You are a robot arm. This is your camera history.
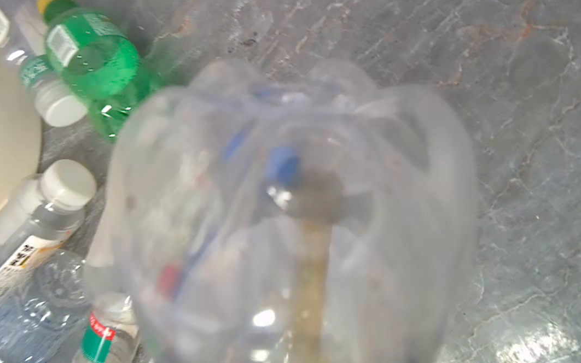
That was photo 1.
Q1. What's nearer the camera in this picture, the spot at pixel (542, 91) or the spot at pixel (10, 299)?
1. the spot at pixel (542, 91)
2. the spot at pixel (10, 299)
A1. 1

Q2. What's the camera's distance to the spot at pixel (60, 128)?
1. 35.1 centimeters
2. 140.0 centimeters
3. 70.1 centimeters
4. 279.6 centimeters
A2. 1

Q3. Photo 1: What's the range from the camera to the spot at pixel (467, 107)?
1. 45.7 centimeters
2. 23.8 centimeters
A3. 2

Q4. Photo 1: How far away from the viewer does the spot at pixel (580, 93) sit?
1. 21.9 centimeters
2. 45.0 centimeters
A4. 1

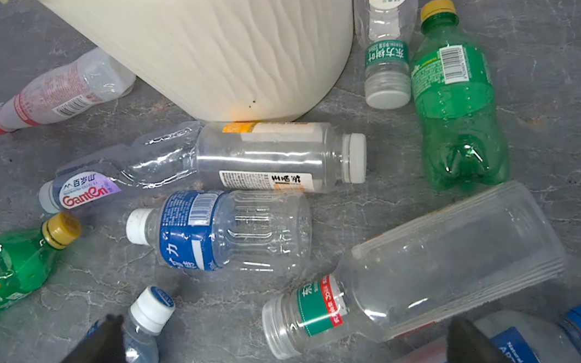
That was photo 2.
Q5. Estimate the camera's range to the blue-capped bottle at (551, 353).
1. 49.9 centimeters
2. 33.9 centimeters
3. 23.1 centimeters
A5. 3

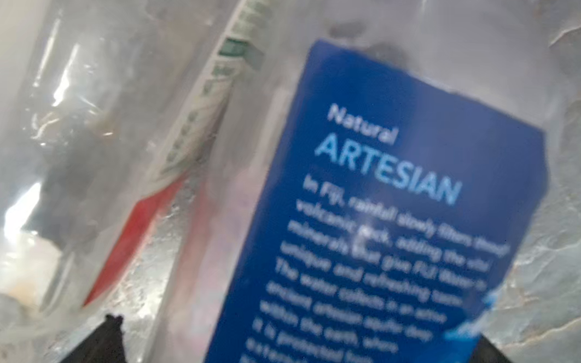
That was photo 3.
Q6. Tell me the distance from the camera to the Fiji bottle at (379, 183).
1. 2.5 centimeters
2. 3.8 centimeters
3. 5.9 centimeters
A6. 3

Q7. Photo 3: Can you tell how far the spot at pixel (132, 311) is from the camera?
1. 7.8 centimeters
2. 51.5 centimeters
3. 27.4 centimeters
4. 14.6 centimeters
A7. 4

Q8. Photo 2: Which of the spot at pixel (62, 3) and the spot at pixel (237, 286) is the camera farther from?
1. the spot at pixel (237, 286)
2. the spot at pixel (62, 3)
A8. 1

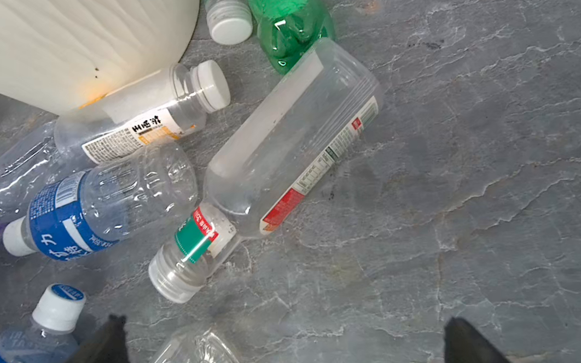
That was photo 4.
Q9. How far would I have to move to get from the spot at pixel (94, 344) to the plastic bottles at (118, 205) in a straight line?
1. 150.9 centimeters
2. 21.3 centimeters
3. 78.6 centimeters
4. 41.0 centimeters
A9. 2

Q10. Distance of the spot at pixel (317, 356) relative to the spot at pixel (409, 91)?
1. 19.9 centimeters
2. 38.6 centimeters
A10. 1

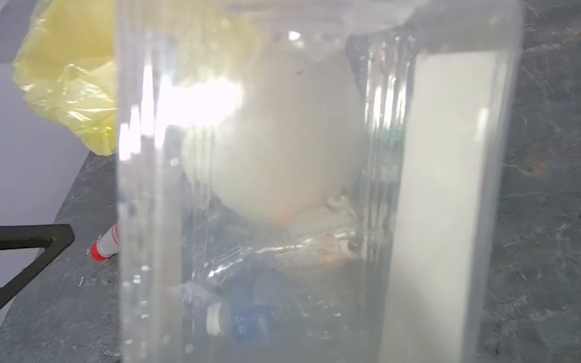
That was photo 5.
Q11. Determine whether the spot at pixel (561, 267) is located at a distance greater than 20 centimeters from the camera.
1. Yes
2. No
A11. 1

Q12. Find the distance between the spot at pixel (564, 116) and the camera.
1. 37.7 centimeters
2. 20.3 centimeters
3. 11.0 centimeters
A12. 1

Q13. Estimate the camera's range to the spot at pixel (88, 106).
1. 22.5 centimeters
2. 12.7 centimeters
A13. 1

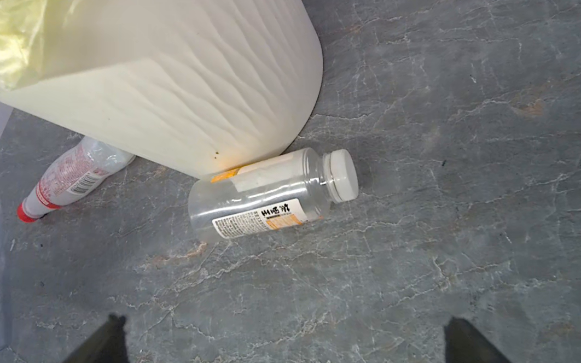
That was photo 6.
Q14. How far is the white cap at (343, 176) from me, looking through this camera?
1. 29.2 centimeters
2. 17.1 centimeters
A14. 1

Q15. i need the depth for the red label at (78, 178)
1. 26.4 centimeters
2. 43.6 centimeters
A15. 2

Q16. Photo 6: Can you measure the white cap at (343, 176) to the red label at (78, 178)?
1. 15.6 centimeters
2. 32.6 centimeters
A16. 2

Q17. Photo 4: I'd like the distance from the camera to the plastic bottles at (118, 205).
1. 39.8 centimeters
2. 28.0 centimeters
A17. 2

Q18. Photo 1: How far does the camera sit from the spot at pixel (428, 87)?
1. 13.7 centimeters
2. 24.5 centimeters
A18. 2

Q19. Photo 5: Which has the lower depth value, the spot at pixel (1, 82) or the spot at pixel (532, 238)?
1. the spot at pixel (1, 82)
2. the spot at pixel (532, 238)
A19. 2

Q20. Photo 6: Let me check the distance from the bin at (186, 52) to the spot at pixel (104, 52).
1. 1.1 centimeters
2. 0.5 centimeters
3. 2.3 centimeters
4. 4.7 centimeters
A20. 4

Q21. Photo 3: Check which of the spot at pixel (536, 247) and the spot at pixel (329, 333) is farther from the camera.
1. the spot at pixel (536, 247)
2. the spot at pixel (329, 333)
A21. 1

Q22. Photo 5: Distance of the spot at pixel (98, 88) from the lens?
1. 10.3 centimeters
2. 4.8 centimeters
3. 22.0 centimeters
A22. 3

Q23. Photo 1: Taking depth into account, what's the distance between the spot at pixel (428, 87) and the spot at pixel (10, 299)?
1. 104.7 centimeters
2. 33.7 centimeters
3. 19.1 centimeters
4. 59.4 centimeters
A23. 2

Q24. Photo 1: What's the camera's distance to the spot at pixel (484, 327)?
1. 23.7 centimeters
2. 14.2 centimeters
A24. 1

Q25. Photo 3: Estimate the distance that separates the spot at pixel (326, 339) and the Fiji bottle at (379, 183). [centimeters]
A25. 2.6 centimeters.

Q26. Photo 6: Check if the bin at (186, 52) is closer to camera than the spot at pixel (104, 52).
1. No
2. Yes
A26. 1

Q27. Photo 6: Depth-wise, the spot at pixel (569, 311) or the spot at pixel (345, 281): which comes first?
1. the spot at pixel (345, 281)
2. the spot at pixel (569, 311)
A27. 2

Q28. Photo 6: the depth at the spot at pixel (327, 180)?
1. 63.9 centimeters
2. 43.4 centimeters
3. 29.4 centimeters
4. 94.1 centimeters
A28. 3

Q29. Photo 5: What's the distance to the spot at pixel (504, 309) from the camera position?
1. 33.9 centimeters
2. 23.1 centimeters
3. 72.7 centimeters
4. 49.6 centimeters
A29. 1

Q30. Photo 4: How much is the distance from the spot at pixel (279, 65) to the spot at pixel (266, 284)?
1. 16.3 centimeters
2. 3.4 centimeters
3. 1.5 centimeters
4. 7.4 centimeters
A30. 1

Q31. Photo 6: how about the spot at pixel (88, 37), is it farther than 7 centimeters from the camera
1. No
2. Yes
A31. 2

